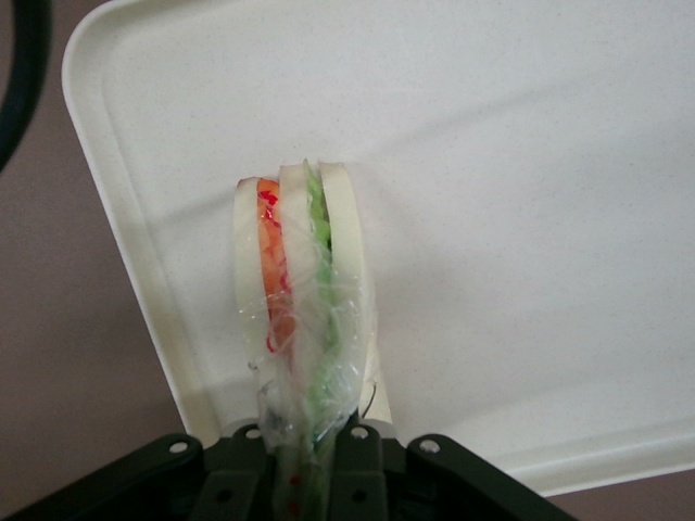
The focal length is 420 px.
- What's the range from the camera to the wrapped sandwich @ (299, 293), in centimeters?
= 13.9
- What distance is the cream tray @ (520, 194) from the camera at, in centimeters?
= 19.0
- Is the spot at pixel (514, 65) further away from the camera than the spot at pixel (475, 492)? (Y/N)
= Y.
